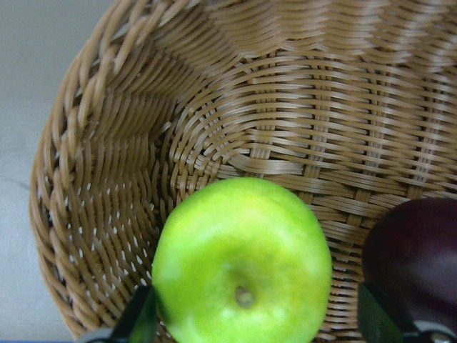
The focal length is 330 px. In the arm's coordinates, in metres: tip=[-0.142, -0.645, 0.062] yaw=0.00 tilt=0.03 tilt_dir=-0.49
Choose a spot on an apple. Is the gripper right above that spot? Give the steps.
Apple: at (241, 264)
Going straight down, the gripper lands at: (254, 291)
Offset right in the image ~ -0.007 m
Offset up in the image ~ 0.024 m
Image right, in the arm's axes = (cos(yaw), sin(yaw)) = (cos(0.00), sin(0.00)) = (1.000, 0.000)
Image up, in the arm's axes = (-sin(yaw), cos(yaw)) = (0.000, 1.000)
Move = offset right * image right + offset up * image up = -0.007 * (1.000, 0.000) + 0.024 * (0.000, 1.000) = (-0.007, 0.024) m
Target = tip + move = (-0.142, -0.645) + (-0.007, 0.024) = (-0.149, -0.621) m
Distance to move = sqrt((-0.007)**2 + 0.024**2) = 0.025 m
Lined up (within 0.02 m)? 0.025 >= 0.02, so no
